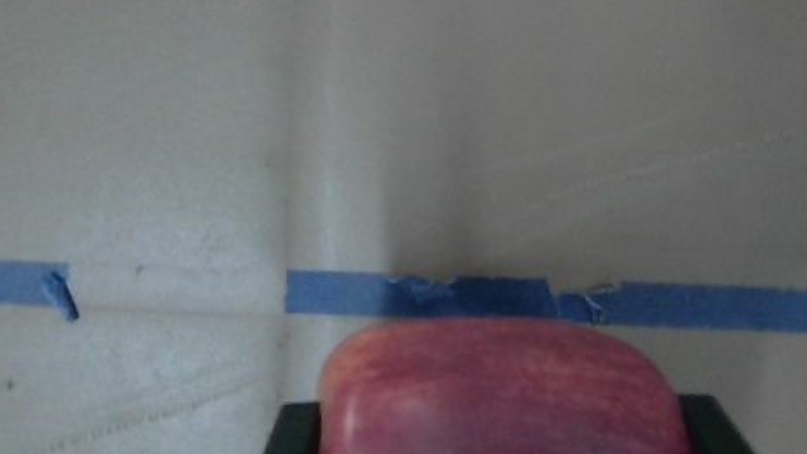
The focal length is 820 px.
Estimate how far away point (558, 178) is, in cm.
18.2
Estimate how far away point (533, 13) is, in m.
0.181
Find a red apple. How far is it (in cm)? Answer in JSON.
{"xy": [487, 440], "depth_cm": 13.0}
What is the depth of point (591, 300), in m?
0.183
